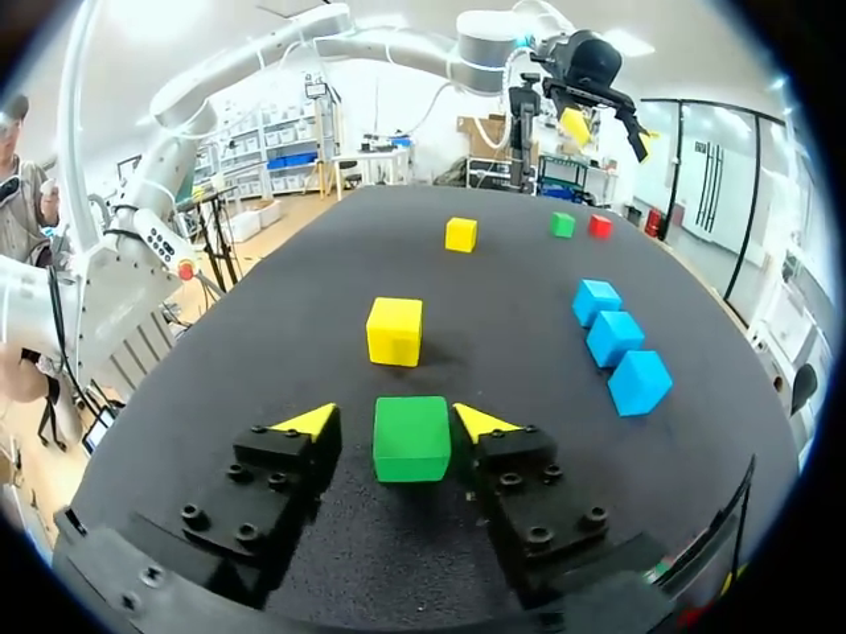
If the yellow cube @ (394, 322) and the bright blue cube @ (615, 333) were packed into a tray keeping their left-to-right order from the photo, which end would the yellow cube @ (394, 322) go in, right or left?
left
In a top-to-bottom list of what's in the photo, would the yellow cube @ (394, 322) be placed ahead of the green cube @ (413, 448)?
yes
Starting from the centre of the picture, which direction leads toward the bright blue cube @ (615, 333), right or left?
right
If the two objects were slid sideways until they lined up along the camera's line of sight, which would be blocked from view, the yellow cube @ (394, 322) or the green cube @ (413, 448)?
the yellow cube
